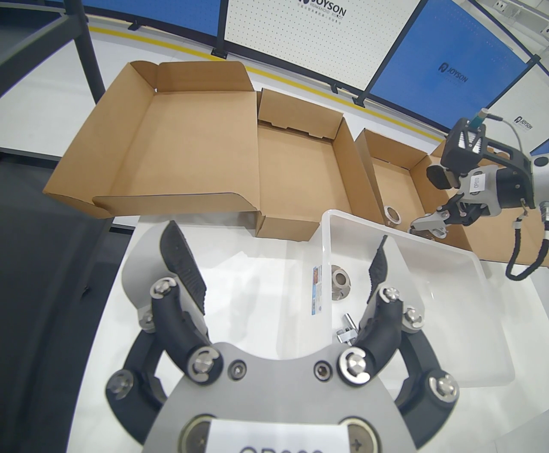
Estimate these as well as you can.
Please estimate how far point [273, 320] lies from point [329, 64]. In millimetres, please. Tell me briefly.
Looks like 2297 mm.

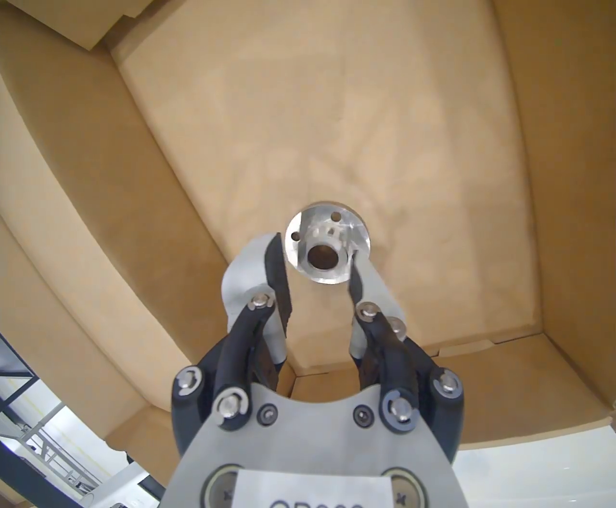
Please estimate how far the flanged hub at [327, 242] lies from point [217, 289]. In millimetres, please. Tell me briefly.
Looks like 80 mm.

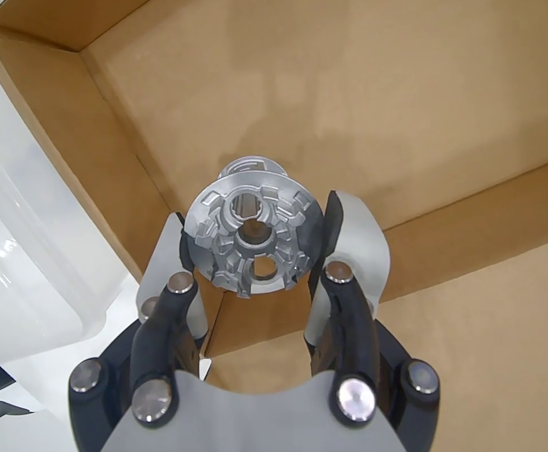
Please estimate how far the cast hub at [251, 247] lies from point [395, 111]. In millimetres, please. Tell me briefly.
Looks like 124 mm.

